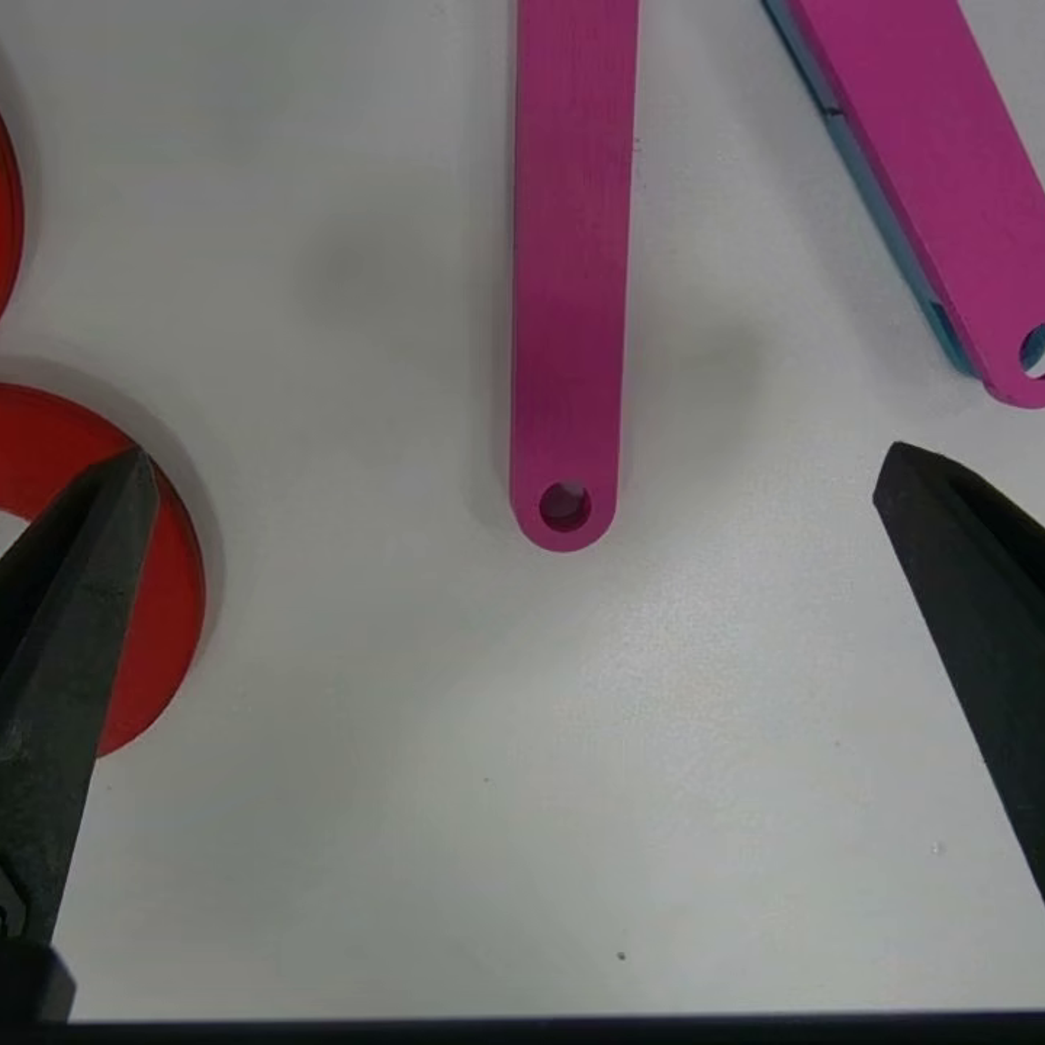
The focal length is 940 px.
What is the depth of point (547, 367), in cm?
15.6
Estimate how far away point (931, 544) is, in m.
0.11
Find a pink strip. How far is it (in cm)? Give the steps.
Pixel: (572, 154)
Edges: (514, 273), (626, 276)
Size in pixels = √((626 − 514)² + (276 − 273)²) = 112 px
Actual size ≈ 1.8 cm
Depth = focal length × actual size ÷ size in pixels = 940 × 1.8 ÷ 112 = 15.1 cm
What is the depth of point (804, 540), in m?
0.17
